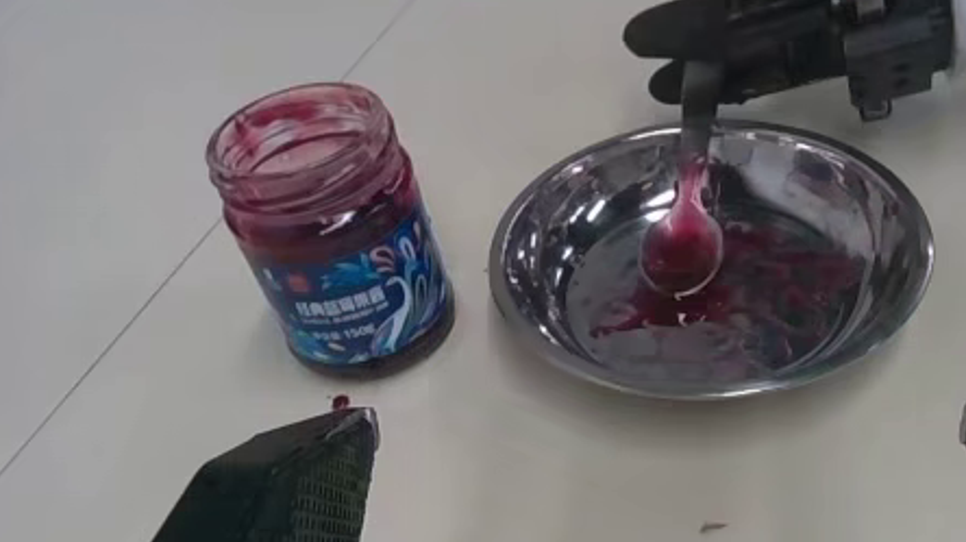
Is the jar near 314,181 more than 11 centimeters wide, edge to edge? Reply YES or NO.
NO

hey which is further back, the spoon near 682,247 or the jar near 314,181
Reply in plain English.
Between the spoon near 682,247 and the jar near 314,181, the object deeper in the scene is the spoon.

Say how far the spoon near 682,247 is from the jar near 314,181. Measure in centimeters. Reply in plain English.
The actual distance between the spoon near 682,247 and the jar near 314,181 is close to 12.3 centimeters.

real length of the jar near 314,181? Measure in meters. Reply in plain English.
The actual length of the jar near 314,181 is close to 0.089 meters.

